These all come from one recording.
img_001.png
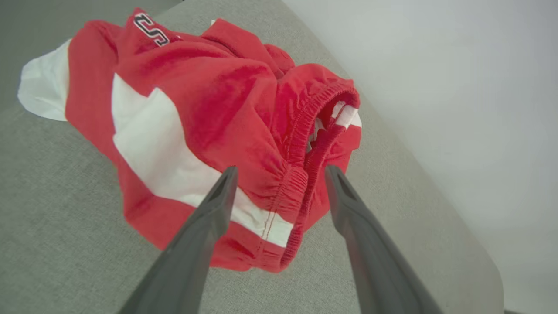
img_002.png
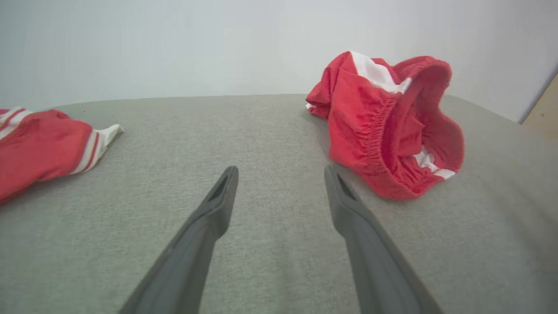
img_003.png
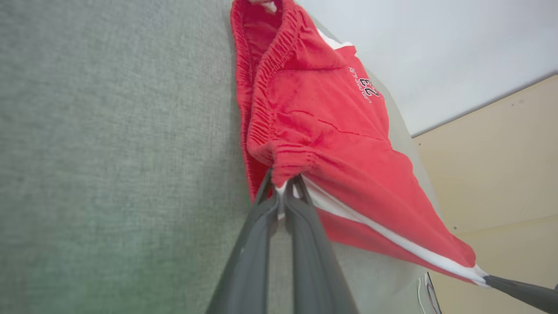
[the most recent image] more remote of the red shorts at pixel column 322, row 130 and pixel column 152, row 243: red shorts at pixel column 322, row 130
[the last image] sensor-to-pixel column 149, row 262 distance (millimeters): 93
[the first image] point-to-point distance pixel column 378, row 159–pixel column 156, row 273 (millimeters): 364
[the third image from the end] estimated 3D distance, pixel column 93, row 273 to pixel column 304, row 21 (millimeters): 541
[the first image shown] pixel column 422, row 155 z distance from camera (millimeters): 556
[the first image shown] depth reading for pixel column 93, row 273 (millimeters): 165
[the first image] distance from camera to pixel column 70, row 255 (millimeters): 161
